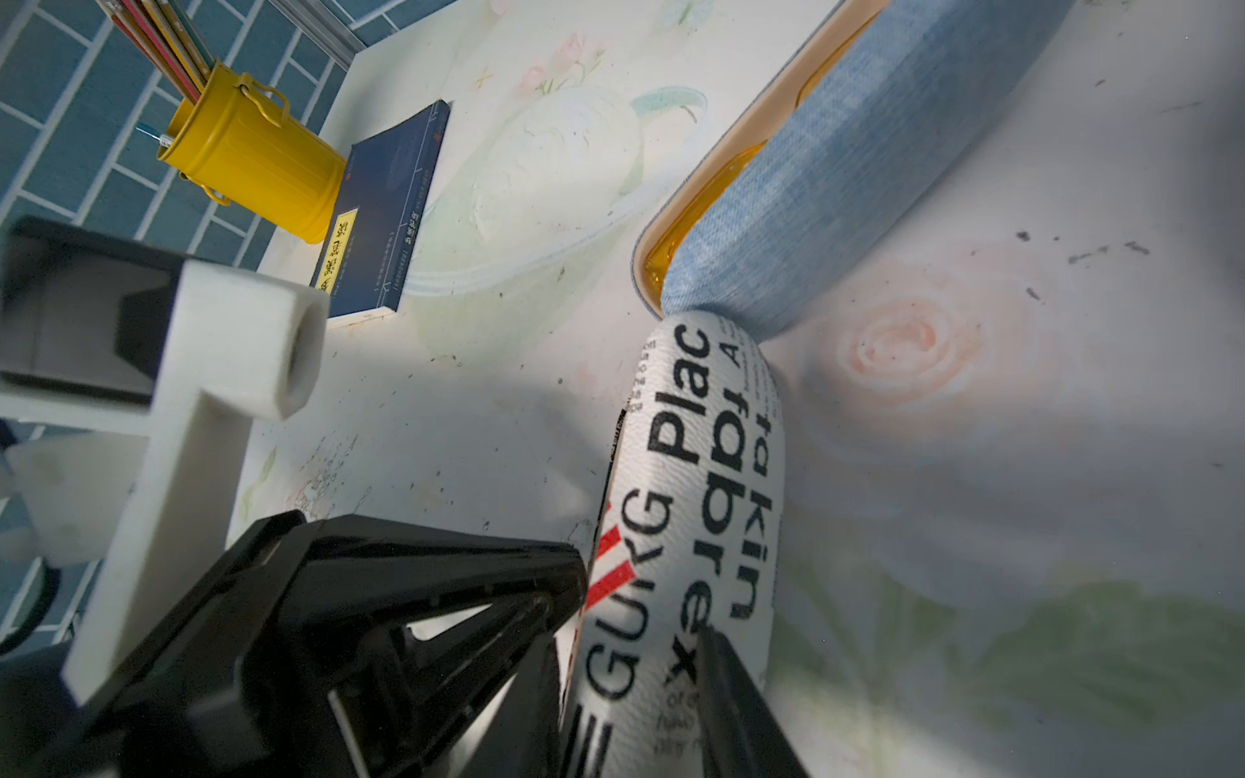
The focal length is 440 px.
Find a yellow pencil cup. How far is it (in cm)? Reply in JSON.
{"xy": [244, 150], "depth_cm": 37.0}
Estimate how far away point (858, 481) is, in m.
0.149
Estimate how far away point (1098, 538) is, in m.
0.117
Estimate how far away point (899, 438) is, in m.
0.147
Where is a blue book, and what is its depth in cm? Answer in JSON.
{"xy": [378, 212], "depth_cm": 37.6}
